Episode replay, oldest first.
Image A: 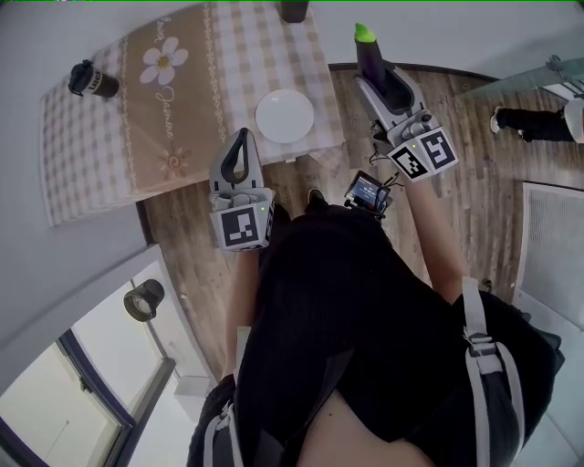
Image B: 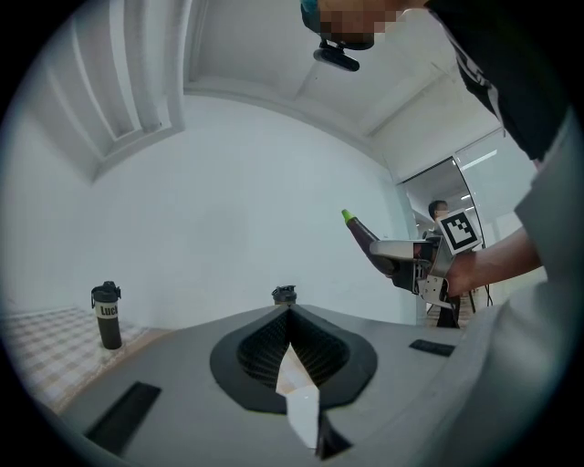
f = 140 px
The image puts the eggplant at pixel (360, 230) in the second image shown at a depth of 25.3 centimeters.
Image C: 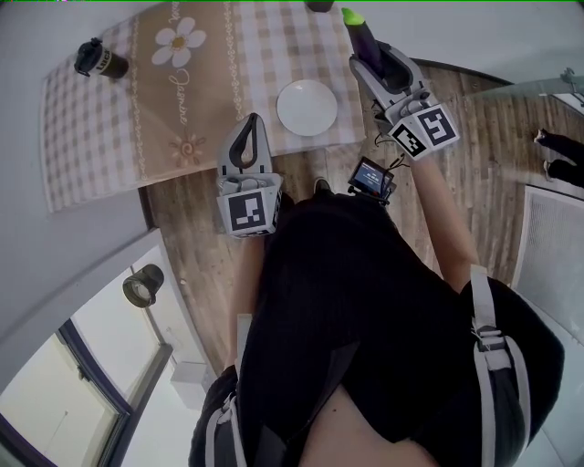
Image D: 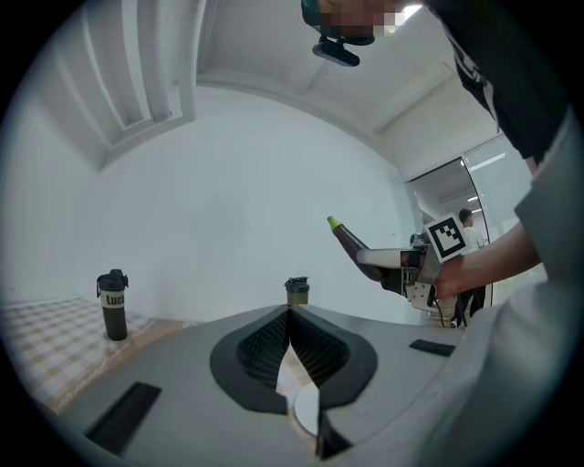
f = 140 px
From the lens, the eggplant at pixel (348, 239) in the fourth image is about 25.4 centimeters away.
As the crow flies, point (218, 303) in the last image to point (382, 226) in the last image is 138.6 centimeters.
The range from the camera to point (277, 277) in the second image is 70.4 centimeters.
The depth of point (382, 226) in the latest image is 116.7 centimeters.
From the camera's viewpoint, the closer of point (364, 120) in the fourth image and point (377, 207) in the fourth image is point (377, 207) in the fourth image.
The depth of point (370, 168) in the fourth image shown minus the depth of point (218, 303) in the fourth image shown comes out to 79.6 centimeters.
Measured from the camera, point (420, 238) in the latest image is 20.6 centimeters away.
